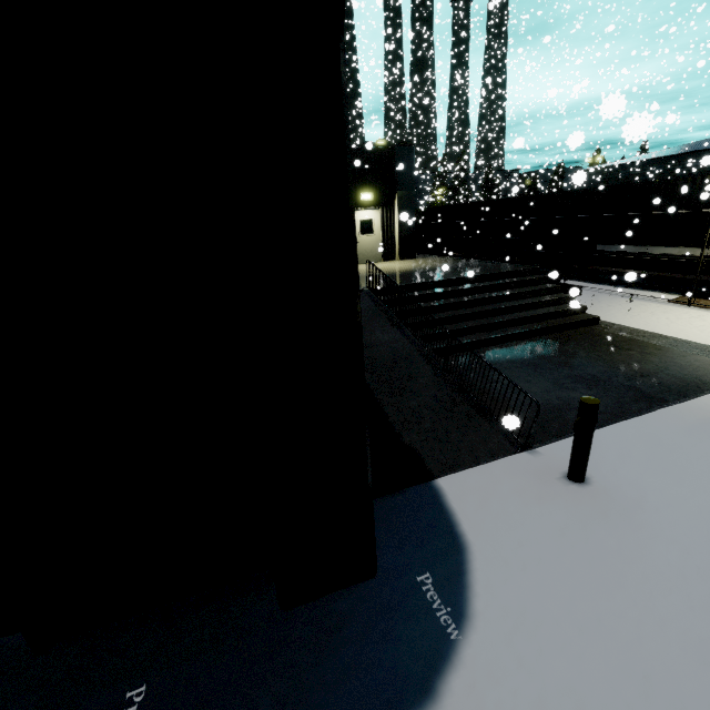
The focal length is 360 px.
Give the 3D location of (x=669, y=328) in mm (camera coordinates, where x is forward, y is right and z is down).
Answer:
(10352, 9171, -760)

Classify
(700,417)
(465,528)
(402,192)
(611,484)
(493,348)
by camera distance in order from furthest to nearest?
(402,192) → (493,348) → (700,417) → (611,484) → (465,528)

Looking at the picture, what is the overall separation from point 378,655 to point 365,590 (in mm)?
557

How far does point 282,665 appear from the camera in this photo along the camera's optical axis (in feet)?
9.57

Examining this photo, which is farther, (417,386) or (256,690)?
(417,386)

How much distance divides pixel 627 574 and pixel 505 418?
2.04 m

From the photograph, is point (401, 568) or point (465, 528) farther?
point (465, 528)

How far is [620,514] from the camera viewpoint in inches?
161

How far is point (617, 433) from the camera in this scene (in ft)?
18.2

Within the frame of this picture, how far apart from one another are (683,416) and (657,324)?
21.4 feet

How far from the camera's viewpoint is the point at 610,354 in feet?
28.3

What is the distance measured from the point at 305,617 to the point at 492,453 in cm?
343

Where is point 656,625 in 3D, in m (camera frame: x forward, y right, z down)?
(3.00, 2.54, 2.28)

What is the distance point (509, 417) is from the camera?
3113 mm

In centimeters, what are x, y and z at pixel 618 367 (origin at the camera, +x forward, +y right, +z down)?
(791, 587, 28)

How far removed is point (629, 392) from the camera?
686 cm

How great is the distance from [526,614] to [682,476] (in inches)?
124

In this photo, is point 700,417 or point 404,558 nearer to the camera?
point 404,558

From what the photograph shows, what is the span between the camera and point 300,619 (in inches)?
127

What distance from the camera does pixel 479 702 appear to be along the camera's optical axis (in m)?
2.60

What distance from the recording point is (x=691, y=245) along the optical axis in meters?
12.8

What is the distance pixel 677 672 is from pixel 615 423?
3966 mm

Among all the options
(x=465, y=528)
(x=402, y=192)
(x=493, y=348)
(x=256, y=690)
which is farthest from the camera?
(x=402, y=192)
